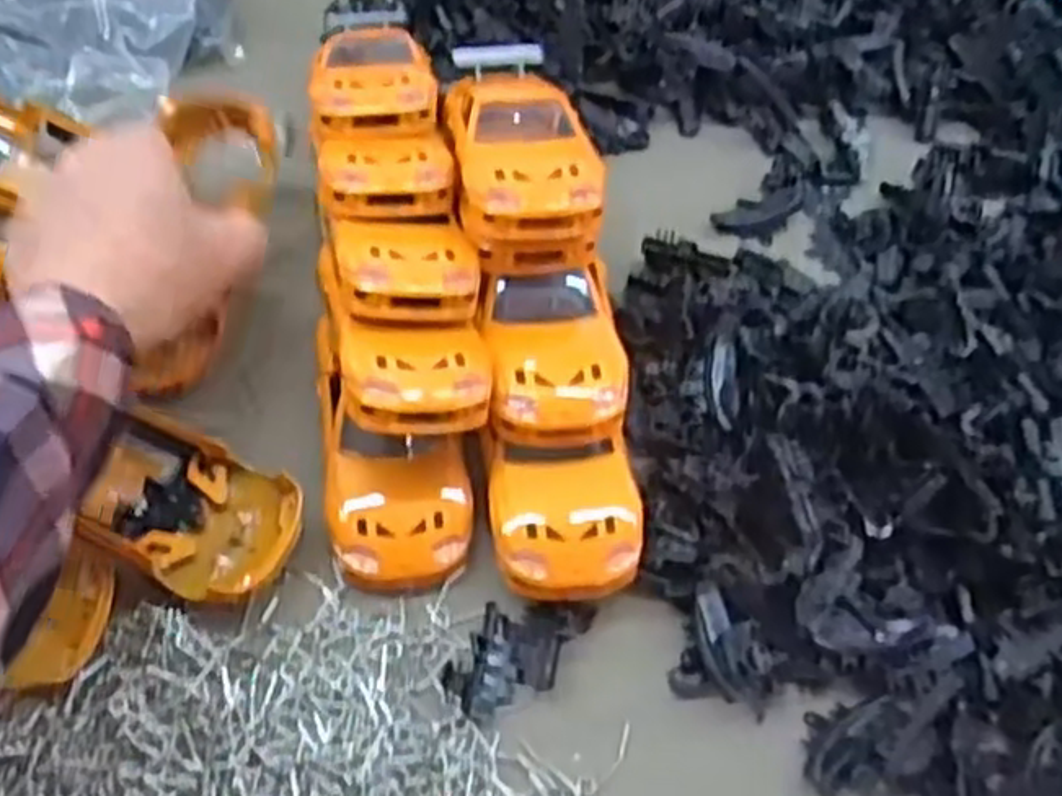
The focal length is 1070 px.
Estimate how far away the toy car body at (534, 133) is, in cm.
44.0
